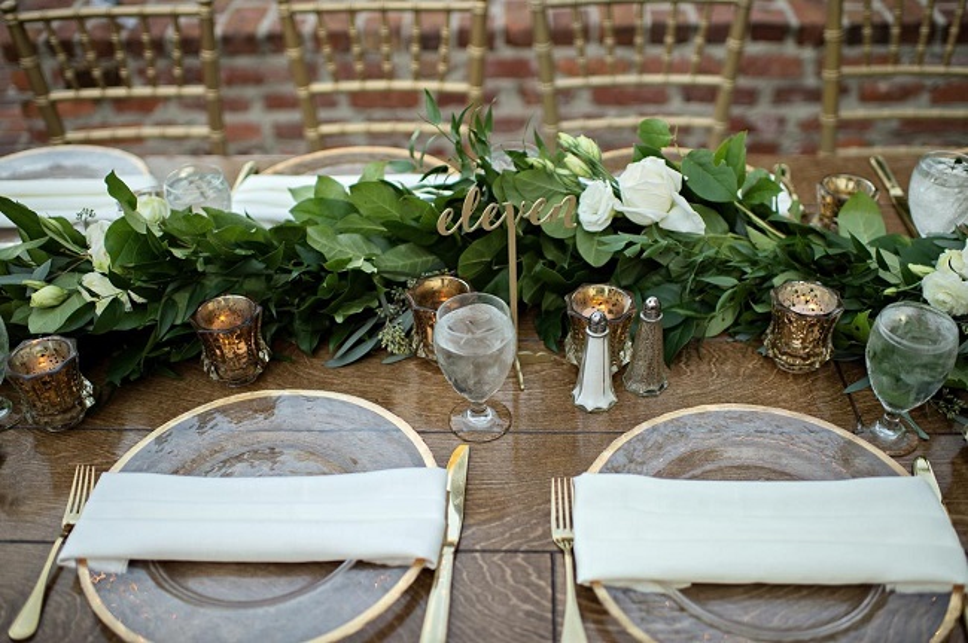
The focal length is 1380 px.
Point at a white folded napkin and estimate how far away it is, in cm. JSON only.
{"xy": [261, 518], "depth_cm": 116.1}
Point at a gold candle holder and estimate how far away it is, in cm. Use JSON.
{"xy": [801, 325], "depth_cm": 131.0}
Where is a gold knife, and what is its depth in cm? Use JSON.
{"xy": [934, 485], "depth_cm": 119.7}
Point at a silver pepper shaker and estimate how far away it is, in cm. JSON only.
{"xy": [596, 368], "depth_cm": 128.4}
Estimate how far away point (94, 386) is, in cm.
134.0
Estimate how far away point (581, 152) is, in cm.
144.4
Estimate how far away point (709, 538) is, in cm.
113.2
